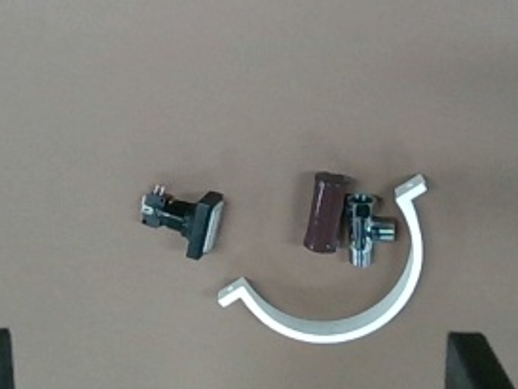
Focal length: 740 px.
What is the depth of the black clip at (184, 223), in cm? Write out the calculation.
True size ≈ 6.5 cm
Edges: (141, 219), (218, 227)
Size in pixels = sqrt((218 - 141)^2 + (227 - 219)^2) = 77 px
Distance from the camera = focal length * true size / size in pixels = 740 * 6.5 / 77 = 62.5 cm
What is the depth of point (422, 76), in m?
0.592
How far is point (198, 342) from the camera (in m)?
0.647
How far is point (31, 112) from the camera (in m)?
0.616
